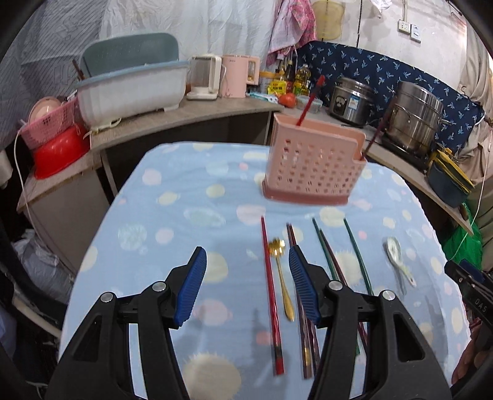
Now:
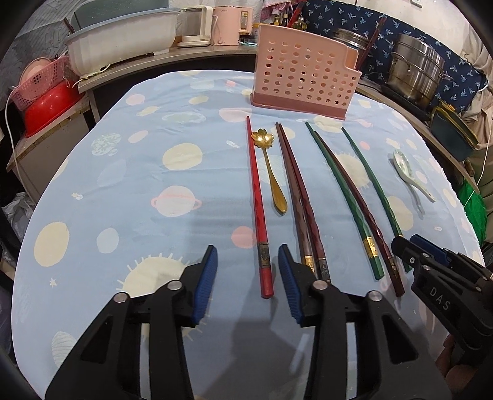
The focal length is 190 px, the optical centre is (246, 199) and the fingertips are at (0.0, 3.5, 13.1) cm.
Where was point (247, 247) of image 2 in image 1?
[266, 345]
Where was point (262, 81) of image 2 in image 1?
[276, 177]
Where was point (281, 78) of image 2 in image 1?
[293, 175]
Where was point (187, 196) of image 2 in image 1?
[221, 308]
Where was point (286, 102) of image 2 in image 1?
[296, 196]
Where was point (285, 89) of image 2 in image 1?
[296, 185]
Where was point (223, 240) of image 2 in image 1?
[250, 342]
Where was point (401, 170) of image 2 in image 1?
[392, 255]
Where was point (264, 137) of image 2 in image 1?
[278, 249]
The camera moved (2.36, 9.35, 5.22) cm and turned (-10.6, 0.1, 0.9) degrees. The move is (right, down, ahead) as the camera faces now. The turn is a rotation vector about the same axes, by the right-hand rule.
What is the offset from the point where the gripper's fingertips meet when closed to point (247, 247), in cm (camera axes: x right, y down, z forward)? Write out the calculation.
Same point in image 1: (266, 345)
Lens distortion: too large to triangulate
Depth ≈ 13.8 cm
Right of the camera = (x - centre x) × depth / focal length = (247 - 246) × 13.8 / 190 = 0.1 cm
Down from the camera = (y - centre y) × depth / focal length = (247 - 199) × 13.8 / 190 = 3.5 cm
Offset = (right, down, depth) - fingertips = (0.1, 3.5, 13.8) - (0.0, 3.5, 13.1) = (0.1, 0.0, 0.7) cm
Between the fingers? maybe
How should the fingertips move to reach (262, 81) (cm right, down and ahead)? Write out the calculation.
Same point in image 1: (276, 177)
Lens distortion: too large to triangulate
Depth ≈ 26.2 cm
Right of the camera ≈ 2.6 cm
Down from the camera ≈ -19.1 cm
Offset = (right, down, depth) - fingertips = (2.6, -19.1, 26.2) - (0.0, 3.5, 13.1) = (2.6, -22.6, 13.1) cm
Between the fingers? no
